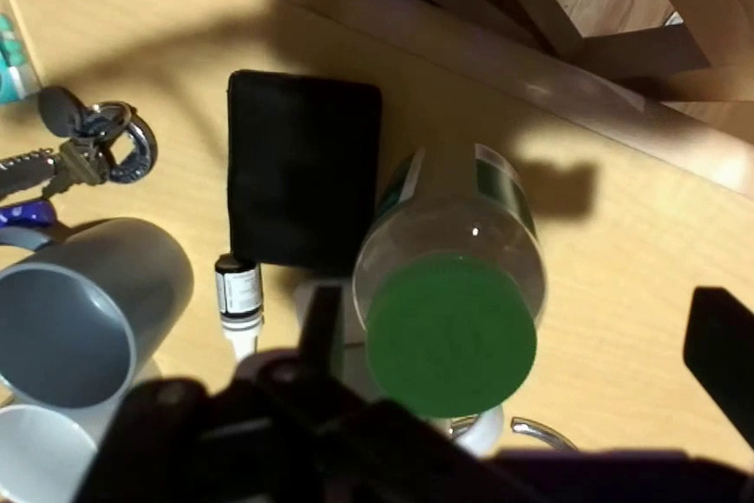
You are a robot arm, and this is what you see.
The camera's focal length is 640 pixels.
- If the lid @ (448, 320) were moved slightly leftward in the frame, would it get farther from the dark grey mug in the image?
- no
- If y counts upward from the bottom of the image, does min(y of the bottle @ (448, 271), y of the black wallet) equal the y of the bottle @ (448, 271)?
- yes
- In Hebrew reading order, which of the bottle @ (448, 271) or the dark grey mug would be read last?
- the dark grey mug
- To keep a tool well away from the black wallet, on which side of the lid should it wait, right or left in the image?
- right
- If the true camera distance of the black wallet were mistakenly recorded as the distance of the lid, would the recorded value for the lid be too high or too low?
- too high
- If you flipped this picture across its horizontal axis, on which side of the black wallet would the bottle @ (448, 271) be: left or right?
- right
